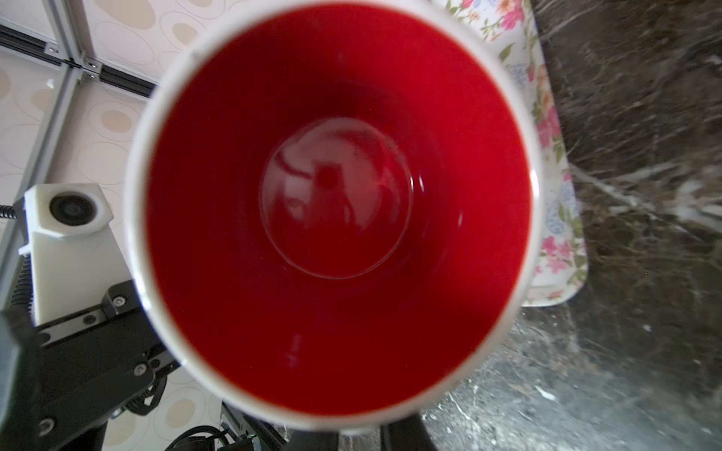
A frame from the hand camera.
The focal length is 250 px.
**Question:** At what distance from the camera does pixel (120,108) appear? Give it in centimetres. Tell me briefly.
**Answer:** 66.1 cm, roughly.

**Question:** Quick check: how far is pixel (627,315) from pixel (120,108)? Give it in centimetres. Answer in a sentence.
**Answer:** It comes to 98.9 cm.

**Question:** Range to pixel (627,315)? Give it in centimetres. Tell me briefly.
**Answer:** 12.8 cm, roughly.

